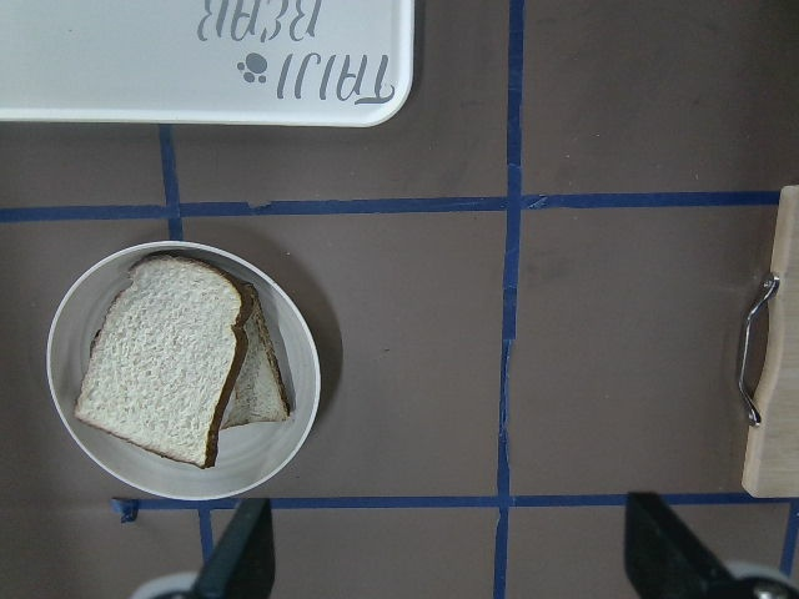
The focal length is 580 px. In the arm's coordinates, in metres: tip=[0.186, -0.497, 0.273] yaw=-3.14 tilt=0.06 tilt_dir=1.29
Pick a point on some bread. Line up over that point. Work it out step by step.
Bread: at (170, 342)
Going straight down, the gripper lands at: (424, 314)
Gap right in the image ≈ -0.177 m
Gap up in the image ≈ -0.009 m
Image right, in the arm's axes = (cos(yaw), sin(yaw)) = (cos(-3.14), sin(-3.14)) = (-1.000, -0.002)
Image up, in the arm's axes = (-sin(yaw), cos(yaw)) = (0.002, -1.000)
Move = gap right * image right + gap up * image up = -0.177 * (-1.000, -0.002) + (-0.009) * (0.002, -1.000) = (0.177, 0.009) m
New position = tip + move = (0.186, -0.497) + (0.177, 0.009) = (0.363, -0.488) m
Distance to move = sqrt(0.177^2 + 0.009^2) = 0.177 m
Already lined up (within 0.02 m)? 0.177 >= 0.02, so no
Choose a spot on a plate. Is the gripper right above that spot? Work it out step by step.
Plate: at (256, 449)
Going straight down, the gripper lands at: (424, 314)
Gap right in the image ≈ -0.132 m
Gap up in the image ≈ -0.104 m
Image right, in the arm's axes = (cos(yaw), sin(yaw)) = (cos(-3.14), sin(-3.14)) = (-1.000, -0.002)
Image up, in the arm's axes = (-sin(yaw), cos(yaw)) = (0.002, -1.000)
Move = gap right * image right + gap up * image up = -0.132 * (-1.000, -0.002) + (-0.104) * (0.002, -1.000) = (0.132, 0.104) m
New position = tip + move = (0.186, -0.497) + (0.132, 0.104) = (0.318, -0.393) m
Distance to move = sqrt(0.132^2 + 0.104^2) = 0.168 m
Lined up (within 0.02 m)? 0.168 >= 0.02, so no
